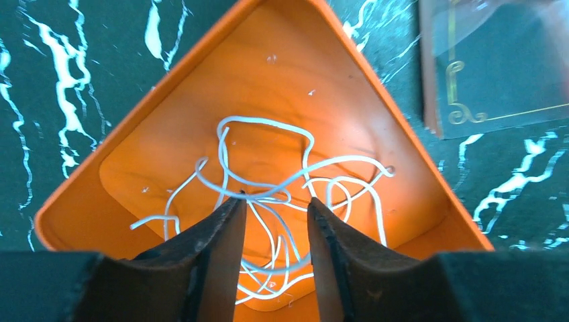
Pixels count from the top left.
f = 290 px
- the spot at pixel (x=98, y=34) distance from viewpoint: 16.0 cm
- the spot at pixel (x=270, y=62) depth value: 16.0 cm
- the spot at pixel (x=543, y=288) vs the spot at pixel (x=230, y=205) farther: The spot at pixel (x=230, y=205)
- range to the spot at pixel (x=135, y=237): 20.2 cm
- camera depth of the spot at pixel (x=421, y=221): 20.4 cm
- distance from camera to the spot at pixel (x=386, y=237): 21.1 cm
